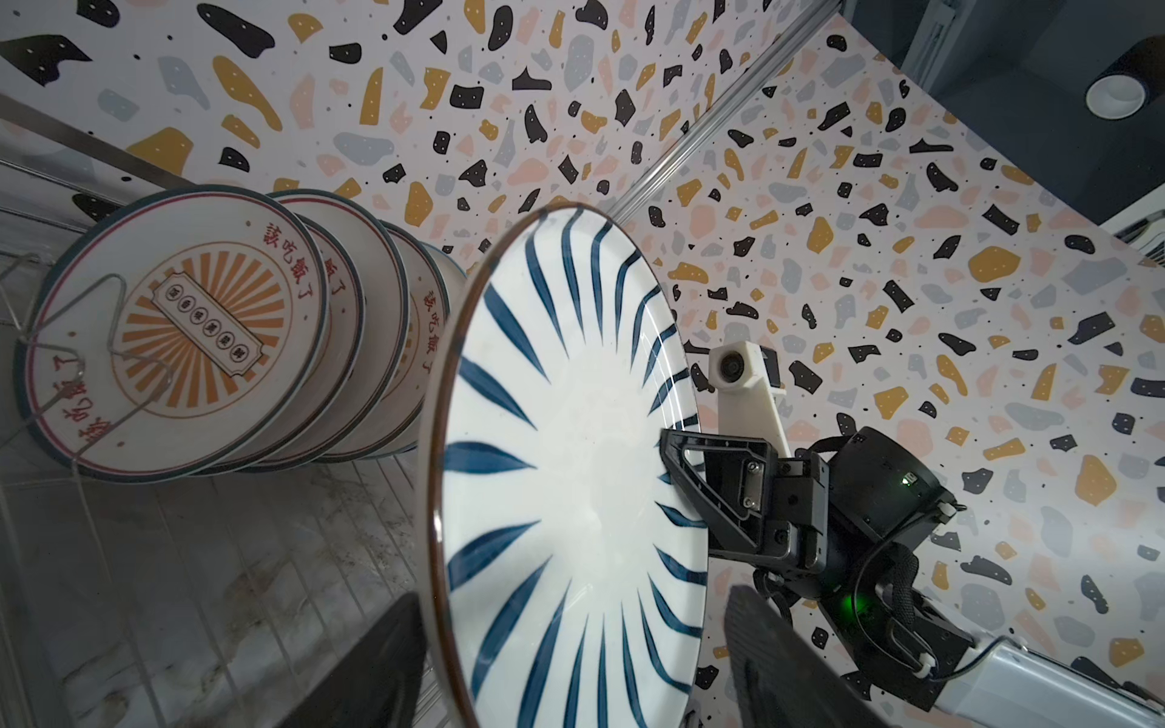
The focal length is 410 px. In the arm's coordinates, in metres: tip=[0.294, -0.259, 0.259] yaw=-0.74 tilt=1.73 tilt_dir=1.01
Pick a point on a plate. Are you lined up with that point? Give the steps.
Plate: pixel (564, 547)
Spot straight below the gripper: (496, 678)
Gap right in the picture: about 0.006 m
Gap up in the picture: about 0.042 m
Picture right, in the arm's axes = (cos(yaw), sin(yaw)) = (cos(-0.74), sin(-0.74)) = (0.738, -0.674)
Picture up, in the arm's axes = (-sin(yaw), cos(yaw)) = (0.674, 0.738)
Move = gap right * picture right + gap up * picture up = 0.006 * (0.738, -0.674) + 0.042 * (0.674, 0.738) = (0.033, 0.027) m
Goal = tip + move = (0.294, -0.259) + (0.033, 0.027) = (0.327, -0.232) m
Length of the move = sqrt(0.033^2 + 0.027^2) = 0.043 m
Lined up (within 0.02 m)? 0.043 >= 0.02, so no
